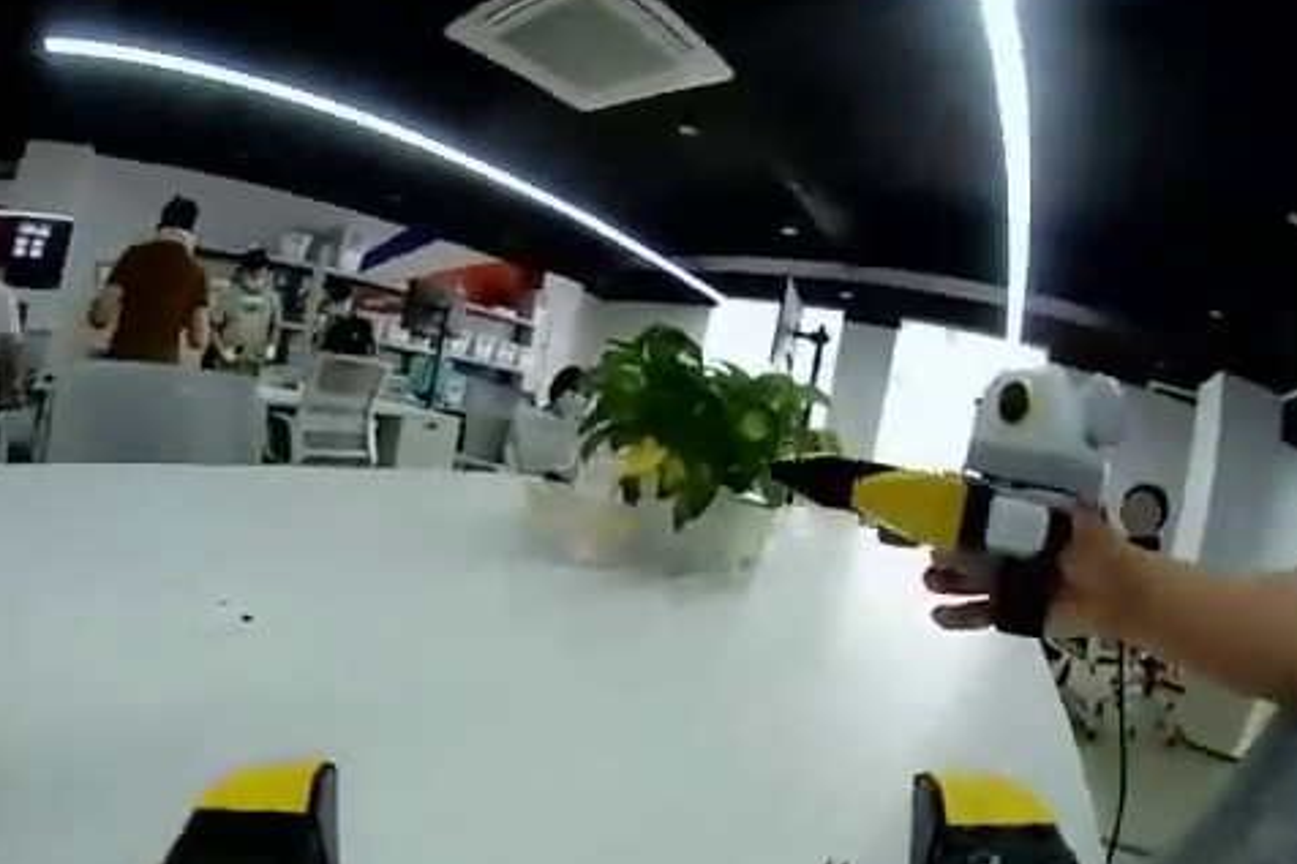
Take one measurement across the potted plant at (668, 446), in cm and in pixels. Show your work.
Actual size ≈ 29.5 cm
Endpoints: (588, 412), (786, 496)
Size in the image = √((786 - 588)² + (496 - 412)²) = 215 px
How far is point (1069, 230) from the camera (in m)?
2.569
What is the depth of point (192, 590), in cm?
36.4
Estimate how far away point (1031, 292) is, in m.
3.659
